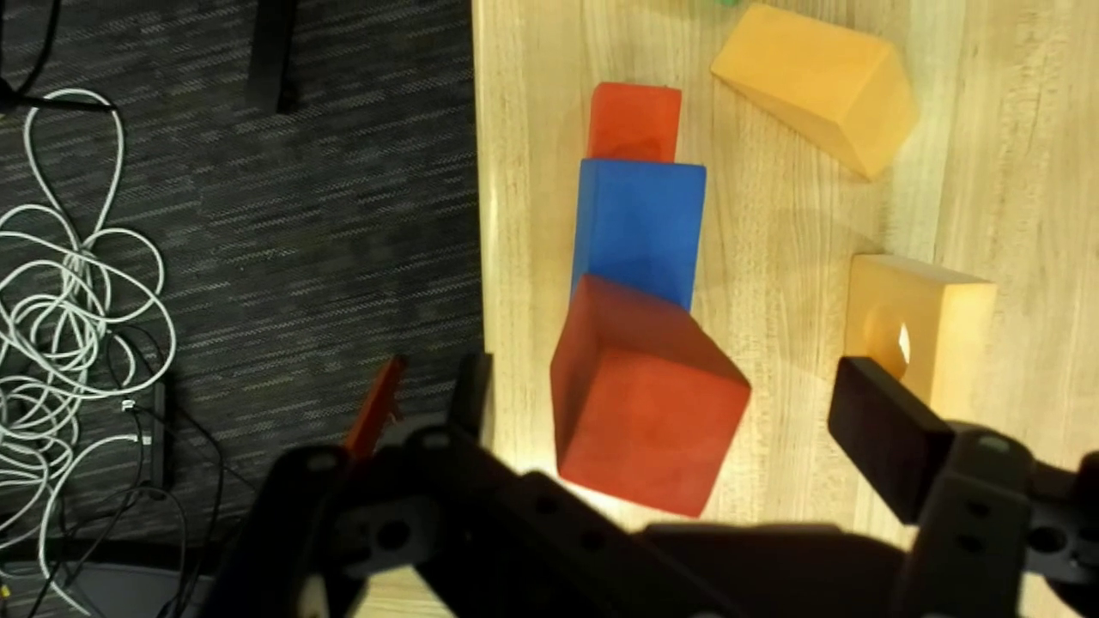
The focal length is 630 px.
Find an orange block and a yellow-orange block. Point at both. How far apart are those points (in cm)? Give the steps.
Orange block: pixel (635, 110), depth: about 27.3 cm
Yellow-orange block: pixel (921, 305), depth: about 27.1 cm
Gap across the image: about 14.9 cm
Depth gap = 27.3 - 27.1 = 0.2 cm
Total distance = sqrt(gap across the image^2 + depth gap^2) = sqrt(14.9^2 + 0.2^2) = 14.9 cm
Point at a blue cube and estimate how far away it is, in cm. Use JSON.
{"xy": [639, 209], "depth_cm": 20.9}
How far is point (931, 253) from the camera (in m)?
0.331
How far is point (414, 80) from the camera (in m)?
1.176
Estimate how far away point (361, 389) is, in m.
1.325
